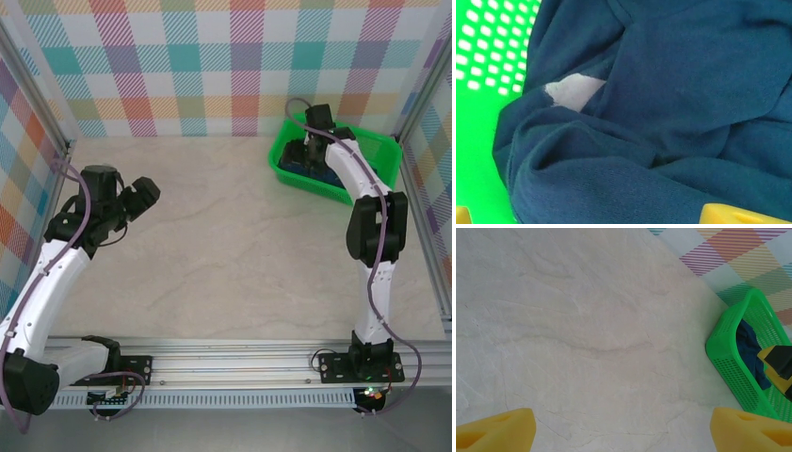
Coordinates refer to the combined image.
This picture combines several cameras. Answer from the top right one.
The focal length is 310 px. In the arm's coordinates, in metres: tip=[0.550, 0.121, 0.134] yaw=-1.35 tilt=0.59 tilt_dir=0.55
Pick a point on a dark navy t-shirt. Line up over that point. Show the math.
Dark navy t-shirt: at (676, 74)
Where the gripper would land: (596, 204)
Error right in the image ≈ 0.035 m
Error up in the image ≈ 0.058 m
Image right, in the arm's axes = (cos(yaw), sin(yaw)) = (cos(-1.35), sin(-1.35)) = (0.219, -0.976)
Image up, in the arm's axes = (-sin(yaw), cos(yaw)) = (0.976, 0.219)
Move = error right × image right + error up × image up = 0.035 × (0.219, -0.976) + 0.058 × (0.976, 0.219) = (0.064, -0.021) m
New position = tip + move = (0.550, 0.121) + (0.064, -0.021) = (0.614, 0.100) m
Length of the move = √(0.064² + (-0.021)²) = 0.067 m
Lined up to begin with (within 0.02 m)? 0.067 ≥ 0.02, so no
